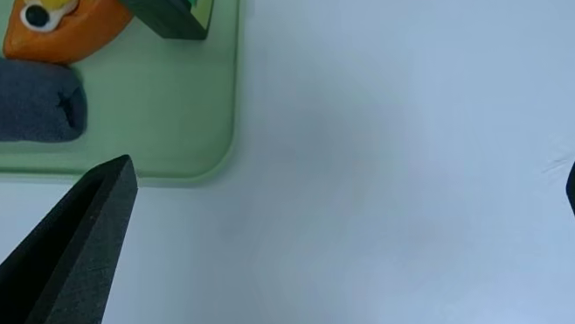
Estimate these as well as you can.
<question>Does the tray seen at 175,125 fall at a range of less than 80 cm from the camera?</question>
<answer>Yep</answer>
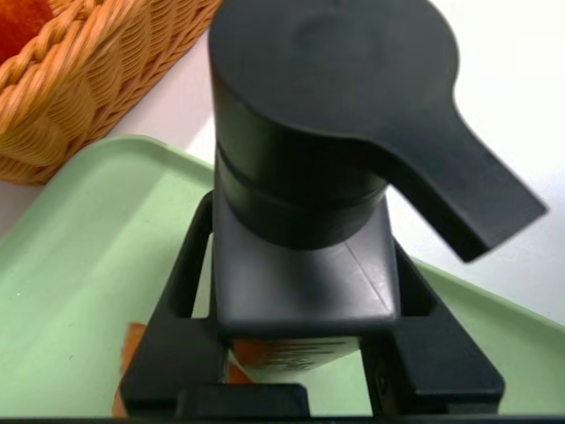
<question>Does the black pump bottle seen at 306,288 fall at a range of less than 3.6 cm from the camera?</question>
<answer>Nope</answer>
